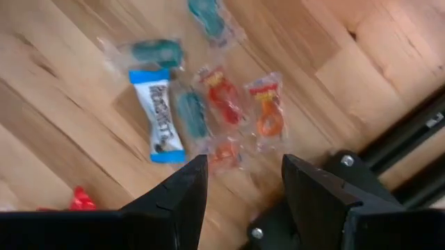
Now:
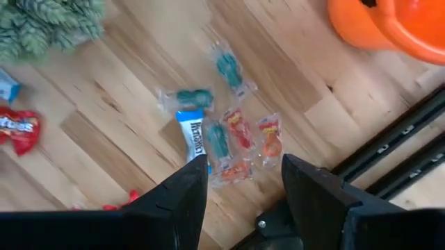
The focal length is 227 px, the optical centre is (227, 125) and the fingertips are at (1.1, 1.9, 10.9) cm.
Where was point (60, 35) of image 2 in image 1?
out of view
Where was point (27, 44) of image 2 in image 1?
out of view
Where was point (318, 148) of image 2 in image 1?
[335, 124]
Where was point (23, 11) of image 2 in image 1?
out of view
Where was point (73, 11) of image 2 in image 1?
out of view
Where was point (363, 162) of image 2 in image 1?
[402, 143]
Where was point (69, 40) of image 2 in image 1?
out of view
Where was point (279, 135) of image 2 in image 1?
[279, 104]
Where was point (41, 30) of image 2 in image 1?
out of view
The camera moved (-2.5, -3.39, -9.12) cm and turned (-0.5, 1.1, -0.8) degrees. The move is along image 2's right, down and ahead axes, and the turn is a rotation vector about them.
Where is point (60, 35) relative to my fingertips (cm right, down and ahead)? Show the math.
Match in image 1: out of view, so can't triangulate
Depth by eye ≈ 21.5 cm
Right of the camera ≈ -16.1 cm
Down from the camera ≈ -8.7 cm
From the fingertips = (right, down, depth) - fingertips = (-16.1, -8.7, 21.5) - (1.1, 1.9, 10.9) = (-17.2, -10.6, 10.6) cm
Is that point where the fingertips would close? no
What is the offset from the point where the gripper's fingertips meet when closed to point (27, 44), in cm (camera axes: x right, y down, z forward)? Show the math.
Match in image 1: out of view, so can't triangulate
Depth by eye ≈ 19.7 cm
Right of the camera ≈ -17.6 cm
Down from the camera ≈ -7.2 cm
From the fingertips = (right, down, depth) - fingertips = (-17.6, -7.2, 19.7) - (1.1, 1.9, 10.9) = (-18.7, -9.1, 8.8) cm
Is that point where the fingertips would close? no
